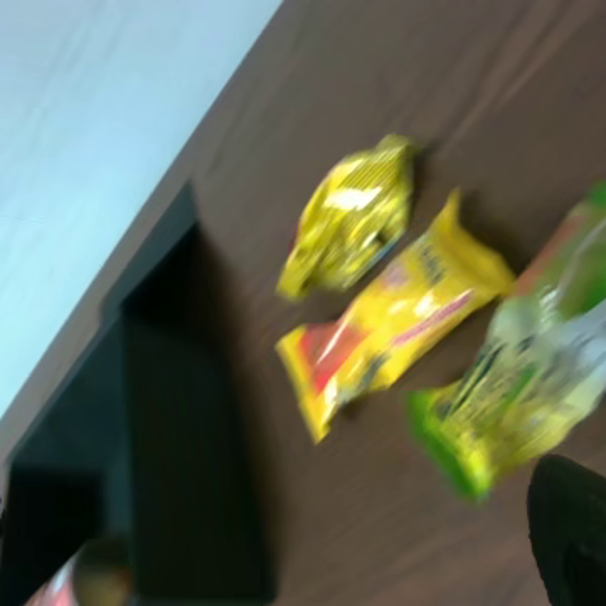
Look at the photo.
Question: Counting sideways only, which of the green packet located at <600, 278> or the yellow packet located at <349, 356> sits farther from the left side of the frame? Answer in JSON.
Answer: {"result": "the green packet"}

Question: Pushing the green packet located at <600, 278> leftward: does that bring it nearer the image centre? Answer in JSON.
Answer: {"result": "yes"}

